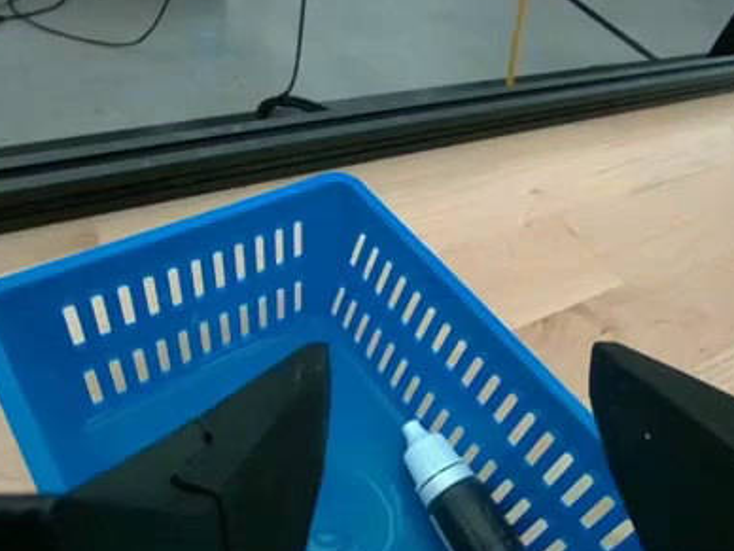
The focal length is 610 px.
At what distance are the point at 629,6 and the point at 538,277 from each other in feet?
9.965

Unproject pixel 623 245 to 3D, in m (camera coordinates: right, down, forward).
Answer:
(0.126, -0.015, 0.294)

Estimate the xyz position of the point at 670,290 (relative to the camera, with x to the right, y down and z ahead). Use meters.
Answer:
(0.142, 0.007, 0.278)

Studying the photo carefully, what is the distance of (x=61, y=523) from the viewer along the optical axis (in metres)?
0.038

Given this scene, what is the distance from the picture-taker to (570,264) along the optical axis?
0.912 ft

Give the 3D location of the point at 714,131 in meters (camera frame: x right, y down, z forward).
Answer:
(0.230, -0.095, 0.388)

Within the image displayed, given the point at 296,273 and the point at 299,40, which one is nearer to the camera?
the point at 296,273

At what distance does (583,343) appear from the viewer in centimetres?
24.7

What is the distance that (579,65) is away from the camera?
89.05 inches

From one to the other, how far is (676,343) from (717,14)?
3.370 m

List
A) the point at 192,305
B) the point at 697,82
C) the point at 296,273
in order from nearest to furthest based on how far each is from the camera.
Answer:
the point at 192,305
the point at 296,273
the point at 697,82

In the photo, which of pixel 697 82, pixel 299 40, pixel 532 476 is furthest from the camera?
pixel 299 40

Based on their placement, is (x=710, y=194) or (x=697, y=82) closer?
(x=710, y=194)

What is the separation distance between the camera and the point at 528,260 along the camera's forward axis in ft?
0.902

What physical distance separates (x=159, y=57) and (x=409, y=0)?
1.053 m

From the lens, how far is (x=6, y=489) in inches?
6.90

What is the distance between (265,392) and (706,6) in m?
3.626

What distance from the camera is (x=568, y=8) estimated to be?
261.5 cm

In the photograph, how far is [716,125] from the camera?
39.5cm

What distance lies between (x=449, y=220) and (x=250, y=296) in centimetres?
11.4

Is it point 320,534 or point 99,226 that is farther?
point 99,226

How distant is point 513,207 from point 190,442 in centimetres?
25.1

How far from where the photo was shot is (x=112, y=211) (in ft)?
0.819
